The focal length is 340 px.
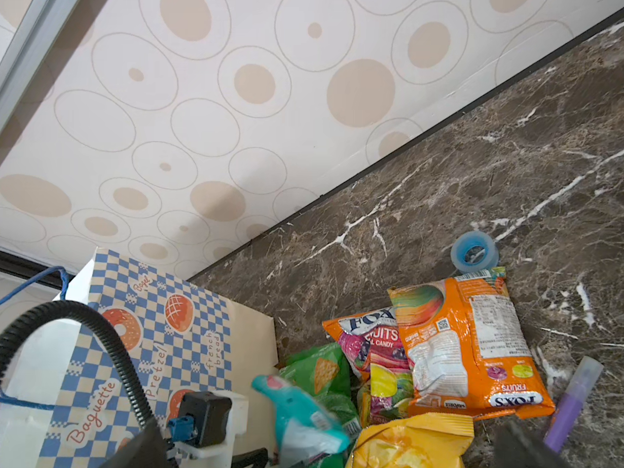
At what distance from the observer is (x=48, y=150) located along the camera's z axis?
1.887ft

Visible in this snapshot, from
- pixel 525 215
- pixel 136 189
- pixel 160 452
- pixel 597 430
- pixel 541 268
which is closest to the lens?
pixel 160 452

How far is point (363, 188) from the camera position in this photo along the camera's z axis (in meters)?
0.572

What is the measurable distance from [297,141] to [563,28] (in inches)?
15.87

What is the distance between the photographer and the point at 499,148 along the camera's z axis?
43.5cm

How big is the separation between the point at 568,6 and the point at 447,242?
1.062 feet

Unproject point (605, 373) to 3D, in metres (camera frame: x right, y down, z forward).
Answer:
(0.254, 0.113, 0.275)

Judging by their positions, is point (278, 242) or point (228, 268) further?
point (228, 268)

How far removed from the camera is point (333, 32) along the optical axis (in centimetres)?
45.5

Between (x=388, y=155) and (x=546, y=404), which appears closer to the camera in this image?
(x=546, y=404)

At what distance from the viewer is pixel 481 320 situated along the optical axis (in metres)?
0.318

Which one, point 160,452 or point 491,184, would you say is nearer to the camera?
point 160,452

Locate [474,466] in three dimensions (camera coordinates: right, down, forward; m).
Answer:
(0.156, 0.209, 0.309)

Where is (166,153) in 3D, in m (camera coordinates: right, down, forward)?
(-0.242, -0.125, 0.595)

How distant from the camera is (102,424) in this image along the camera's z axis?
29.4cm

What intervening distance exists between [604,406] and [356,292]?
0.292 m

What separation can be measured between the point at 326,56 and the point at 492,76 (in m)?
0.245

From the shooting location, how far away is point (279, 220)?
72.5 cm

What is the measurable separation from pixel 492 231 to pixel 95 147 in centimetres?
60.4

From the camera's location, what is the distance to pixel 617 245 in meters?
0.307

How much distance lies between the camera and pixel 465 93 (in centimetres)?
51.4

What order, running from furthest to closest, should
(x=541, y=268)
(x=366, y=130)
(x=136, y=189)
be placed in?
(x=136, y=189), (x=366, y=130), (x=541, y=268)

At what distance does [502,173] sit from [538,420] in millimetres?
263
